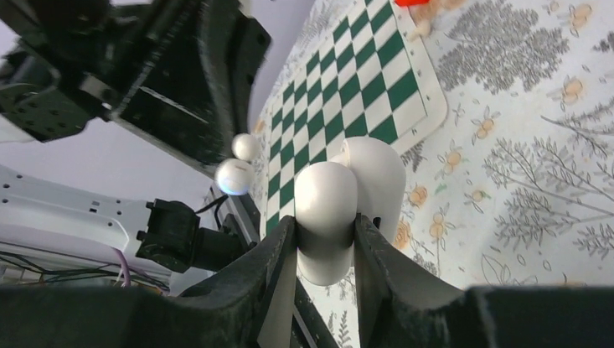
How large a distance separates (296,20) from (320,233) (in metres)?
0.757

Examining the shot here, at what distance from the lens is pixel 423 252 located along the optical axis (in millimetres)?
284

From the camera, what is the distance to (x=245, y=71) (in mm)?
224

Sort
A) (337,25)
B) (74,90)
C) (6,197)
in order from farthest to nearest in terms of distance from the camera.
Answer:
(337,25) → (6,197) → (74,90)

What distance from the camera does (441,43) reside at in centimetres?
35.4

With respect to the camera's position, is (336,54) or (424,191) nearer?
(424,191)

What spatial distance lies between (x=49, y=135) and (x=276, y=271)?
312 millimetres

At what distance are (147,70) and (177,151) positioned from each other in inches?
2.09

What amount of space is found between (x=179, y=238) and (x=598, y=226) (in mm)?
470

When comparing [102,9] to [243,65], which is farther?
[102,9]

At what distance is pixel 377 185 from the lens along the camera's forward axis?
0.139 meters

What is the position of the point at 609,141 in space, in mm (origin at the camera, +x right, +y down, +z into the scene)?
(176, -19, 199)

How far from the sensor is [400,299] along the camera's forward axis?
0.064 meters

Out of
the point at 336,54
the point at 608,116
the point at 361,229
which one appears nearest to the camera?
the point at 361,229

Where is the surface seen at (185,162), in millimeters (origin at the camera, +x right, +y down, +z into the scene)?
(-60, -6, 182)

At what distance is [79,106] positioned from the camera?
11.28 inches

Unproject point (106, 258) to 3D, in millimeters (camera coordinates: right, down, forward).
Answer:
(-441, 187, 817)

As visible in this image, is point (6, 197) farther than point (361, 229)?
Yes

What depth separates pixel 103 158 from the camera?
0.766 metres

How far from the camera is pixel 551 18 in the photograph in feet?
0.852

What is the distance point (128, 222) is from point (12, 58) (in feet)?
0.808

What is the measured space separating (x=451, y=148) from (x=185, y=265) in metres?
0.401

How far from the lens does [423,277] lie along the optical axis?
3.21 inches
